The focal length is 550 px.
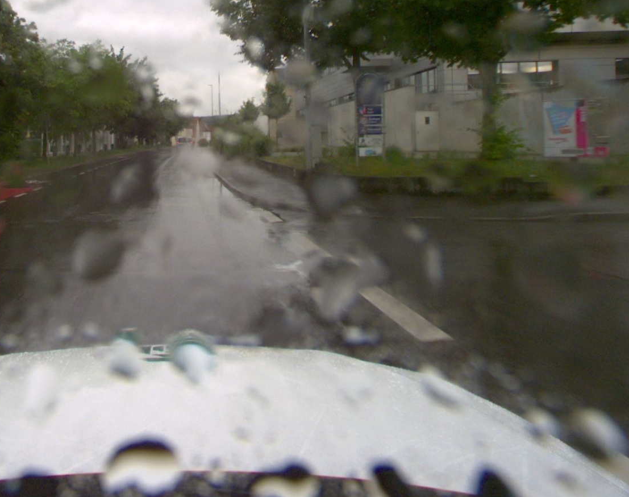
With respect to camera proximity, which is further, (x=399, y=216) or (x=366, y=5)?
(x=366, y=5)

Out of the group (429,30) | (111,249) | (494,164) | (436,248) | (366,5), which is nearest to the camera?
(111,249)

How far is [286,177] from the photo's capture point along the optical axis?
1890 centimetres

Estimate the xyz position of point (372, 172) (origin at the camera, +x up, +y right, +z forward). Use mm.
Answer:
(1826, 1269, 13973)

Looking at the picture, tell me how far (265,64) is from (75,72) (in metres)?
13.7

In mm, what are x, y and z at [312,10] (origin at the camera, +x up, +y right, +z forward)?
(7263, -9, 16922)

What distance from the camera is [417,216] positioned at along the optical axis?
10488 millimetres

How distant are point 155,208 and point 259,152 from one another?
14.6 meters

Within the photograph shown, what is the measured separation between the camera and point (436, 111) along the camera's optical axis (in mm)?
31373

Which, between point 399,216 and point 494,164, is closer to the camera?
point 399,216

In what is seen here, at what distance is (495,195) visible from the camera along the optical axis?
1184 centimetres

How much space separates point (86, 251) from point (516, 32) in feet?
39.6

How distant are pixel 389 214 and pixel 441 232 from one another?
1.80 meters

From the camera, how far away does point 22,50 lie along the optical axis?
17.3 meters

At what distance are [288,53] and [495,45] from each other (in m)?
6.59

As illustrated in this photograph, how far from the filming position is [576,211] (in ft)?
33.0

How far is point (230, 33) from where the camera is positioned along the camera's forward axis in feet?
56.8

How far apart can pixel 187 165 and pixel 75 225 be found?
50.4m

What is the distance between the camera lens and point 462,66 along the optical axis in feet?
50.0

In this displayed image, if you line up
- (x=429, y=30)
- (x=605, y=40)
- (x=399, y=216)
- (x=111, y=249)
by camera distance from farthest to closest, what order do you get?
(x=605, y=40), (x=429, y=30), (x=399, y=216), (x=111, y=249)

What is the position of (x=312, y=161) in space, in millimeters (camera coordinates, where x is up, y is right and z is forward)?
(2510, -105, 16674)

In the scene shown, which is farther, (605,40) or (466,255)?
(605,40)

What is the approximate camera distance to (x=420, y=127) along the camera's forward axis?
31401mm
